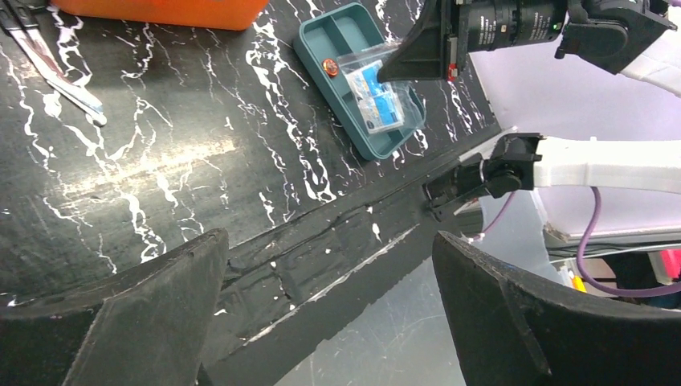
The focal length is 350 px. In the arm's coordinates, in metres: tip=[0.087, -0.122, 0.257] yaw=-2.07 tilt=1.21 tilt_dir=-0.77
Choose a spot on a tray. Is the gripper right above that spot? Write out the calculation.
Tray: pixel (341, 32)
Going straight down, the gripper lands at: (185, 263)
Gap right in the picture ≈ 0.181 m
Gap up in the picture ≈ 0.343 m
Picture right, in the arm's axes = (cos(yaw), sin(yaw)) = (cos(-2.07), sin(-2.07)) = (-0.479, -0.878)
Picture up, in the arm's axes = (-sin(yaw), cos(yaw)) = (0.878, -0.479)
Move = gap right × picture right + gap up × picture up = 0.181 × (-0.479, -0.878) + 0.343 × (0.878, -0.479) = (0.214, -0.323) m
Target = tip + move = (0.087, -0.122) + (0.214, -0.323) = (0.301, -0.445) m
Length of the move = √(0.214² + (-0.323)²) = 0.387 m
Lined up (within 0.02 m)? 0.387 ≥ 0.02, so no
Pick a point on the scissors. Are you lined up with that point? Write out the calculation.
Scissors: pixel (18, 19)
Going straight down, the gripper lands at: (185, 263)
Gap right in the picture ≈ -0.161 m
Gap up in the picture ≈ 0.204 m
Picture right, in the arm's axes = (cos(yaw), sin(yaw)) = (cos(-2.07), sin(-2.07)) = (-0.479, -0.878)
Picture up, in the arm's axes = (-sin(yaw), cos(yaw)) = (0.878, -0.479)
Move = gap right × picture right + gap up × picture up = -0.161 × (-0.479, -0.878) + 0.204 × (0.878, -0.479) = (0.256, 0.044) m
Target = tip + move = (0.087, -0.122) + (0.256, 0.044) = (0.343, -0.078) m
Length of the move = √(0.256² + 0.044²) = 0.260 m
Lined up (within 0.02 m)? 0.260 ≥ 0.02, so no
